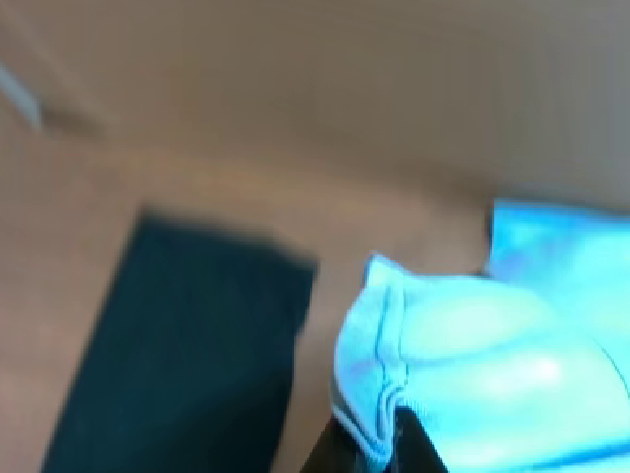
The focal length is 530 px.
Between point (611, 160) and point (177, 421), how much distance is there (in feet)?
1.491

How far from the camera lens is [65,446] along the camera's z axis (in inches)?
19.60

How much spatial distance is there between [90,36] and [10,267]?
0.862ft

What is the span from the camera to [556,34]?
0.333 meters

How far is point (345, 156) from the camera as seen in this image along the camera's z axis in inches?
21.66

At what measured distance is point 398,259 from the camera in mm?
562

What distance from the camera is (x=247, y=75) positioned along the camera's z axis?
0.466 meters

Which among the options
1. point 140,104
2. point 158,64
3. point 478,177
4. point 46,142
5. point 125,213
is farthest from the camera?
point 46,142

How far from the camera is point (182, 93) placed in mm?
519

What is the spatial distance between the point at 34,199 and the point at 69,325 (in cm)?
16.1

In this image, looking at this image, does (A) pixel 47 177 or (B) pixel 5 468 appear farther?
(A) pixel 47 177

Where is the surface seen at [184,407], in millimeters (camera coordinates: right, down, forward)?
(-118, 156, 497)

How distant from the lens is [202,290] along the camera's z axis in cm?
55.2

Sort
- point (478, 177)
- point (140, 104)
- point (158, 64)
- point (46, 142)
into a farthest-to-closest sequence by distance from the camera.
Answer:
point (46, 142) > point (140, 104) > point (478, 177) > point (158, 64)

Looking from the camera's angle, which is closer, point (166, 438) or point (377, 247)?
point (166, 438)

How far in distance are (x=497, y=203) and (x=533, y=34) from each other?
9.80 inches

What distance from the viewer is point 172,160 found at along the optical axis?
63.5cm

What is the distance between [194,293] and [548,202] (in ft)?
1.239

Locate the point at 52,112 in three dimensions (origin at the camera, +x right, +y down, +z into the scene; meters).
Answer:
(-0.295, -0.140, 0.638)

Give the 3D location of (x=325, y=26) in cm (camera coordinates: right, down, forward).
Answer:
(0.9, -15.2, 38.6)

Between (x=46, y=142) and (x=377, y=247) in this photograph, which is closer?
(x=377, y=247)

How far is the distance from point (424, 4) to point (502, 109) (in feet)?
0.398

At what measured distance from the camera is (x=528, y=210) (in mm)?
557
